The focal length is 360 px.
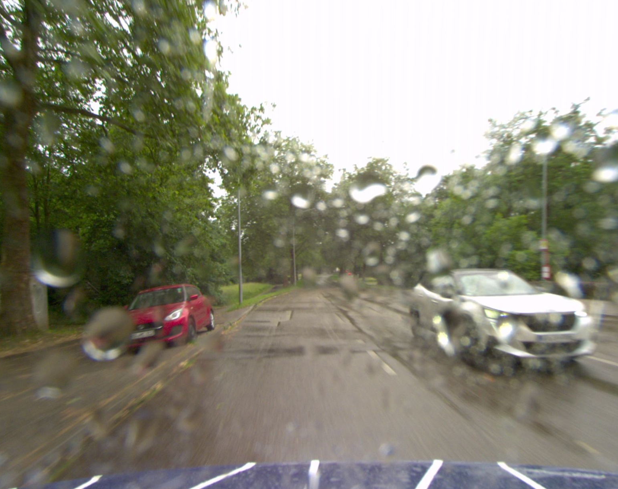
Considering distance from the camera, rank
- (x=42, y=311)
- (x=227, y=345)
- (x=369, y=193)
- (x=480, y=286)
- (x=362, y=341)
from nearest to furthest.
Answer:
(x=480, y=286), (x=362, y=341), (x=227, y=345), (x=42, y=311), (x=369, y=193)

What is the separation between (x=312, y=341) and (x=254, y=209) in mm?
33050

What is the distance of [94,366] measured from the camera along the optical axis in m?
7.65

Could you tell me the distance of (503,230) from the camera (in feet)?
83.6

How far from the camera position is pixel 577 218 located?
3009cm

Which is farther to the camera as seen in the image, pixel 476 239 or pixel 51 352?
pixel 476 239

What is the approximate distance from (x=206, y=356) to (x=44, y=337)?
6577mm

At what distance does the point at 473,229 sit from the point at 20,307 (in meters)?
29.7

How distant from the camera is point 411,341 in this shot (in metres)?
7.94

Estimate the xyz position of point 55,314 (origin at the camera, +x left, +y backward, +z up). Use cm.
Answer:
(1180, -1703, -332)

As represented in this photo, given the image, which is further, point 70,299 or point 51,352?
point 70,299

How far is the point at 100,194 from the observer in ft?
58.1

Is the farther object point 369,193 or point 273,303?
point 369,193

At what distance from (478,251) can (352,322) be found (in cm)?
2168

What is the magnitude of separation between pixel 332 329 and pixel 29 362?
748 cm

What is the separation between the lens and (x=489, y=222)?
98.9 ft

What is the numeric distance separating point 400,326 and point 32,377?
28.6 feet

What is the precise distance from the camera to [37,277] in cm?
1328

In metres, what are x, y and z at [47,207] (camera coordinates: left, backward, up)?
(13.50, -19.40, 1.86)

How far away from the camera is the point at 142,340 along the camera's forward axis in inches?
293

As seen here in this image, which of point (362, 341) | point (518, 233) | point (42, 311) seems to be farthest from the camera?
point (518, 233)

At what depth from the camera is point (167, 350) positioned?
28.5 ft

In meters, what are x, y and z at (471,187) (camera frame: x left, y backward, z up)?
(-14.02, -31.39, 4.78)
